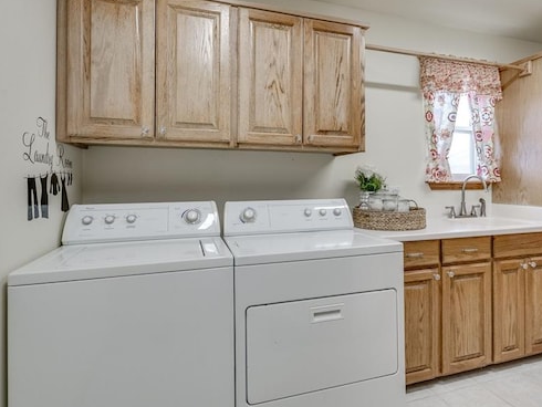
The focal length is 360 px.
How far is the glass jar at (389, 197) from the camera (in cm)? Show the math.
Endpoints: (388, 186), (388, 210)
Actual size ≈ 15.8 cm
Apparent size = 210 - 186 = 24 px
Depth = focal length × actual size / apparent size = 360 × 15.8 / 24 = 237.0 cm
